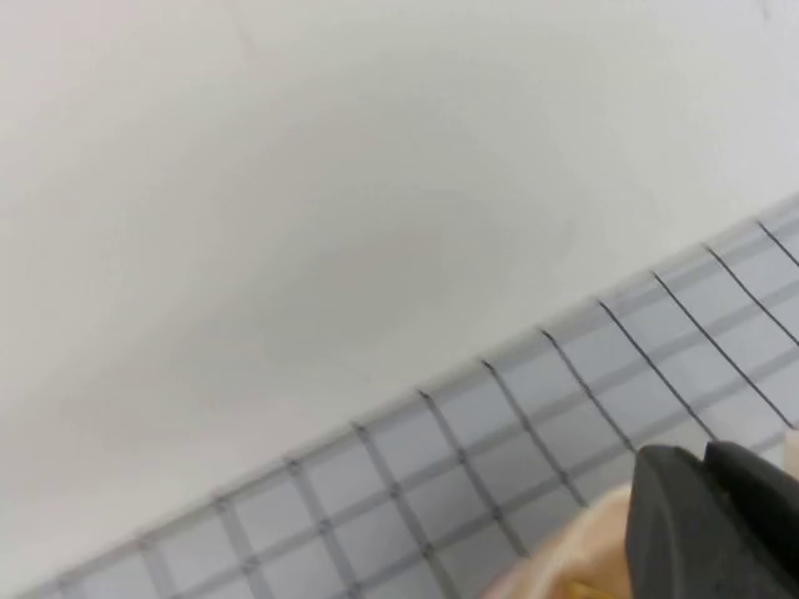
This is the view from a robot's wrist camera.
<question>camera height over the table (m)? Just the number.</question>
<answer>0.458</answer>
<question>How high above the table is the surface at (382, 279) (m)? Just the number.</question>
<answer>0.051</answer>
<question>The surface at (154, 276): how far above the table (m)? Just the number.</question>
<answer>0.108</answer>
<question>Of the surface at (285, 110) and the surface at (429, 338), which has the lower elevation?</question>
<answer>surface at (429, 338)</answer>
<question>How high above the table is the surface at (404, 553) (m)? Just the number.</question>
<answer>0.000</answer>
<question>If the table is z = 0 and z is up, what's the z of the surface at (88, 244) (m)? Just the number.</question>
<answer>0.139</answer>
